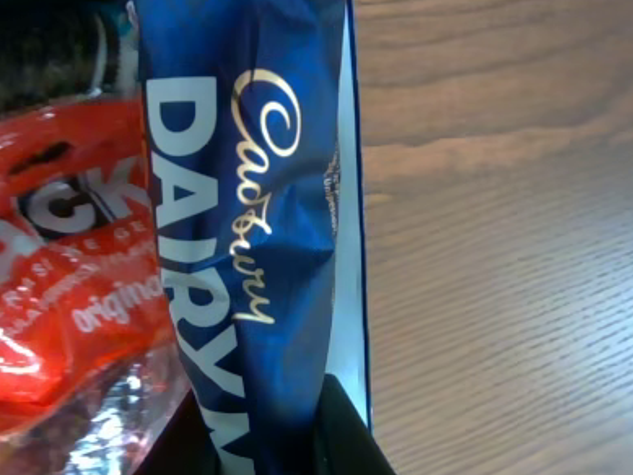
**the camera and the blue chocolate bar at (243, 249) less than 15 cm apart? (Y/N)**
Y

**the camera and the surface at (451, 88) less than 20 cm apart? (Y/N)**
N

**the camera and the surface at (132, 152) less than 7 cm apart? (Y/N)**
N

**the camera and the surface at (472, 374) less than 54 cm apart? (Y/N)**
Y

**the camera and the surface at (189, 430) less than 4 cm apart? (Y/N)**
N

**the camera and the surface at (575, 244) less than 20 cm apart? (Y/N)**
N

